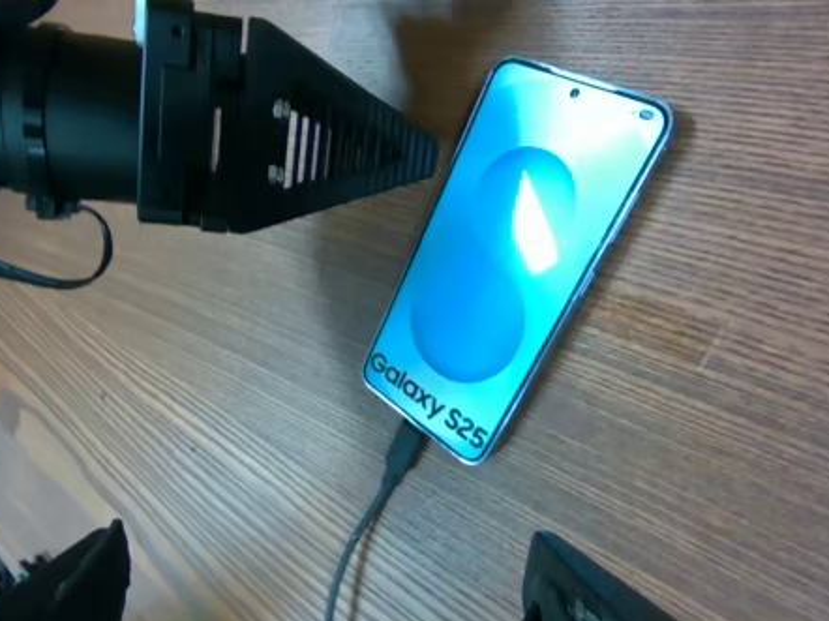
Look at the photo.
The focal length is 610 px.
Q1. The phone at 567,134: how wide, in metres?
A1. 0.067m

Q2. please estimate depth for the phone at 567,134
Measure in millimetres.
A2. 211mm

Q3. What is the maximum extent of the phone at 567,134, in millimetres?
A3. 144mm

